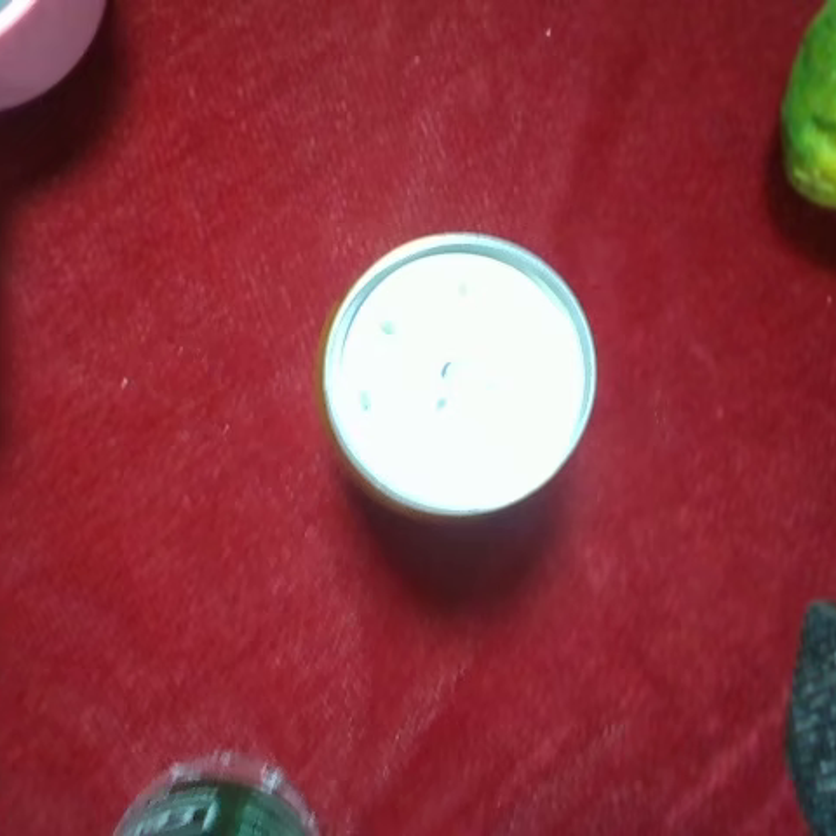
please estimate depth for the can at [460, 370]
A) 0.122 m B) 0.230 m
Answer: B) 0.230 m
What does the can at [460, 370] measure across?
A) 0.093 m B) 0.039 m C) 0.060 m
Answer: C) 0.060 m
